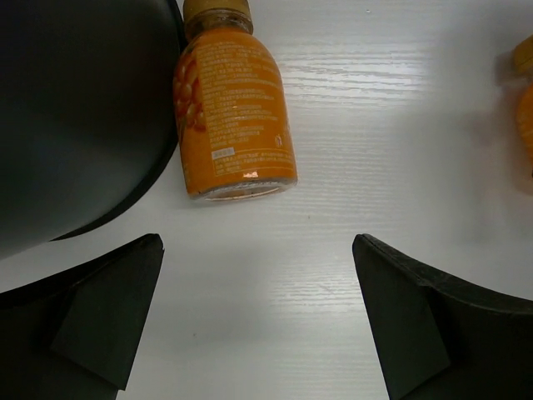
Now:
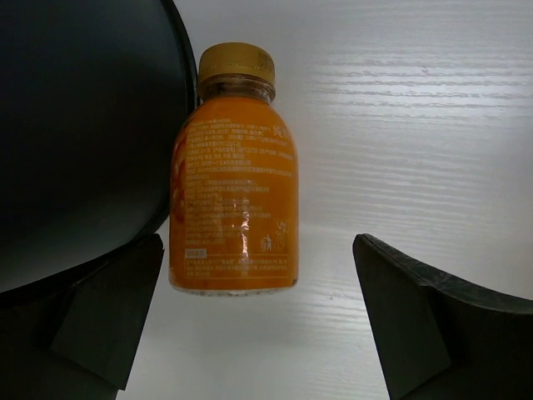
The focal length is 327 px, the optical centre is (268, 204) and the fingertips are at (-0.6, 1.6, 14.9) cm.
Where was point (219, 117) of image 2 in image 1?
[224, 40]
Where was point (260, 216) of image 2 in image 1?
[271, 119]
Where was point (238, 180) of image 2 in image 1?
[251, 89]
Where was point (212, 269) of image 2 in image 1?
[241, 163]
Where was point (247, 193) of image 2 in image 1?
[259, 100]
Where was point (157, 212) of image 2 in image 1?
[160, 156]
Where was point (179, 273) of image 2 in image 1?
[206, 177]
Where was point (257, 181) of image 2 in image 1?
[265, 91]
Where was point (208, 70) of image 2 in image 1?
[199, 5]
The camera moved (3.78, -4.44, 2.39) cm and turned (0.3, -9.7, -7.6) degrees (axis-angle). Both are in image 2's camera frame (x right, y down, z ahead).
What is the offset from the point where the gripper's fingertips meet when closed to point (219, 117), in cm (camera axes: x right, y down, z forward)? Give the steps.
In image 1: (224, 40)
Lens distortion: small
Corrected for the turn = (224, 40) rotated by (-0.3, 9.7, 7.6) degrees = (301, 42)
Parallax in x = 301 - 219 = 82 px
Pixels from centre = 301 - 268 = 33 px
Depth = (focal length * move right - pixels from centre * move ahead) / parallax = (327 * 3.78 - 33 * 2.39) / 82 = (1236.06 - 78.87) / 82 = 1157.19 / 82 = 14.1 cm
Right of the camera = (x - centre x) * depth / focal length = (219 - 268) * 14.1 / 327 = -2.1 cm
Down from the camera = (y - centre y) * depth / focal length = (117 - 204) * 14.1 / 327 = -3.8 cm
From the fingertips = (right, down, depth) - fingertips = (-2.1, -3.8, 14.1) - (-0.6, 1.6, 14.9) = (-1.5, -5.4, -0.8) cm
Between the fingers? no
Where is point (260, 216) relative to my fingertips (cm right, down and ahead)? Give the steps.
In image 1: (271, 119)
Lens distortion: small
Corrected for the turn = (271, 119) rotated by (-0.3, 9.7, 7.6) degrees = (338, 124)
Parallax in y = 124 - 216 = -92 px
Pixels from centre = 124 - 204 = -80 px
Depth = (focal length * move down - pixels from centre * move ahead) / parallax = (327 * (-4.44) - (-80) * 2.39) / (-92) = (-1451.88 - (-191.2)) / (-92) = -1260.68 / (-92) = 13.7 cm
Right of the camera = (x - centre x) * depth / focal length = (260 - 268) * 13.7 / 327 = -0.3 cm
Down from the camera = (y - centre y) * depth / focal length = (216 - 204) * 13.7 / 327 = 0.5 cm
From the fingertips = (right, down, depth) - fingertips = (-0.3, 0.5, 13.7) - (-0.6, 1.6, 14.9) = (0.3, -1.1, -1.2) cm
Between the fingers? maybe
